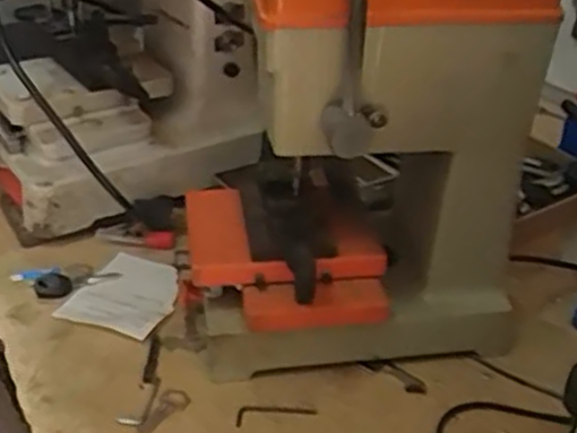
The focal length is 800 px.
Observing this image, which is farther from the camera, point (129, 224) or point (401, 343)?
point (129, 224)

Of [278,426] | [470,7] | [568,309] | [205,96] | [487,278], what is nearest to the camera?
[470,7]

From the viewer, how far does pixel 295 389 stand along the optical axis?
574mm

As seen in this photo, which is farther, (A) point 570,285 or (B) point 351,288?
(A) point 570,285

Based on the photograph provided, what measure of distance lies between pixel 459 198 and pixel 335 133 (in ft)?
0.414

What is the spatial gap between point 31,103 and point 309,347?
0.332 m

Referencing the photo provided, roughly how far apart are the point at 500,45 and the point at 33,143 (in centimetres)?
41.9

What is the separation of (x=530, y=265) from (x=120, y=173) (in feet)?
1.228

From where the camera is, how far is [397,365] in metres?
0.591

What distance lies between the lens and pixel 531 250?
28.10 inches

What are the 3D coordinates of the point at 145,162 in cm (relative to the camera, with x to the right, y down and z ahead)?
(-13.3, -5.1, 74.5)

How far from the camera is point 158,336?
612mm

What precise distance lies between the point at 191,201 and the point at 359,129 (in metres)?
0.191

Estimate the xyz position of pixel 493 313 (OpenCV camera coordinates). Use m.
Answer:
(0.154, 0.073, 0.597)

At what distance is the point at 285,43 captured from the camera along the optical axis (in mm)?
485

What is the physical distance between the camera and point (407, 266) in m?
0.622

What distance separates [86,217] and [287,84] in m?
0.283

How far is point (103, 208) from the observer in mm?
721

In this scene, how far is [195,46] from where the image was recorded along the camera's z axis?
76.8 centimetres

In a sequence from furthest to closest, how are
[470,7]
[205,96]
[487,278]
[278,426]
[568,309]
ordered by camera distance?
[205,96] → [568,309] → [487,278] → [278,426] → [470,7]

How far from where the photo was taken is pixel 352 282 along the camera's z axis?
22.37 inches

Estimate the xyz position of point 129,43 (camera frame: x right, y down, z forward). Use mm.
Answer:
(-168, -183, 846)

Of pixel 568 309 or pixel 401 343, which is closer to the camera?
pixel 401 343
